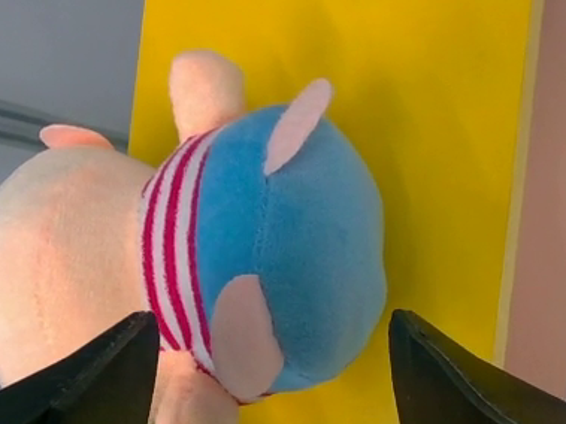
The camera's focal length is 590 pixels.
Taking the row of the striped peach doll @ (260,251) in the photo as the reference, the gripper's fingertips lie below it.
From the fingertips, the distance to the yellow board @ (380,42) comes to 12.7 cm.
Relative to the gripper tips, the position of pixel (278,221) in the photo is higher.
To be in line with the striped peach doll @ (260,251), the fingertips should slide 0.3 cm to the left.
